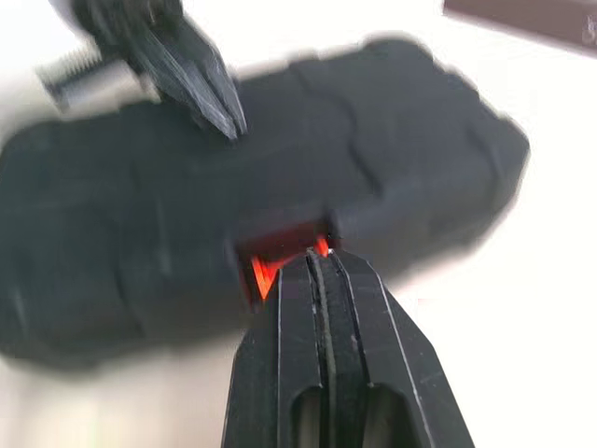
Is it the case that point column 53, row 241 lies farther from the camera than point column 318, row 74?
no
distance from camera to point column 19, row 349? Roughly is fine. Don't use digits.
thirteen centimetres
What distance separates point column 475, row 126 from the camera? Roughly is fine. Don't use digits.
sixteen centimetres
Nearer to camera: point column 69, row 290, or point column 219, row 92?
point column 69, row 290
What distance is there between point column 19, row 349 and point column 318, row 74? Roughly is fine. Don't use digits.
eighteen centimetres
